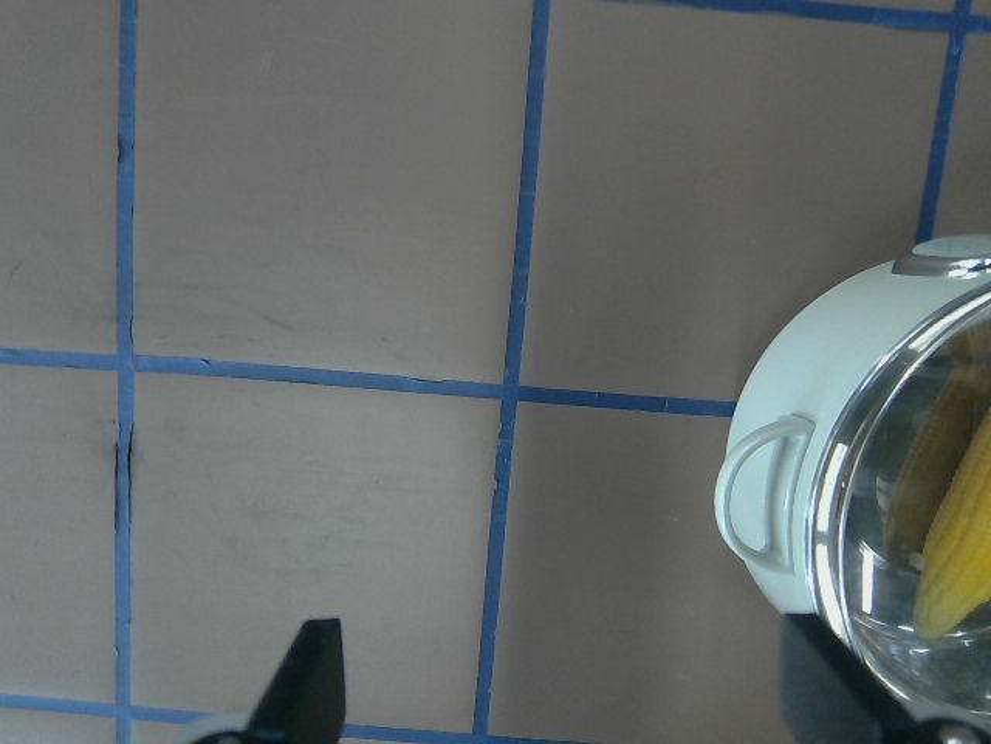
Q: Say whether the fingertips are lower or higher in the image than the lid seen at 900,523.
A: lower
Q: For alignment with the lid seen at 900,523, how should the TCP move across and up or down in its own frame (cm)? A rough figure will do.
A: right: 22; down: 5
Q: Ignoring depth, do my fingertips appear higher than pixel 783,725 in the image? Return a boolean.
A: true
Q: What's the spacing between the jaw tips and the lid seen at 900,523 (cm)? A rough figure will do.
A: 33
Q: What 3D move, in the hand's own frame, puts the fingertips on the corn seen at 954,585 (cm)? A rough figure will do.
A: right: 23; down: 8; forward: 21
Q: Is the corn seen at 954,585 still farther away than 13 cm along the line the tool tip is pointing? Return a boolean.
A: true
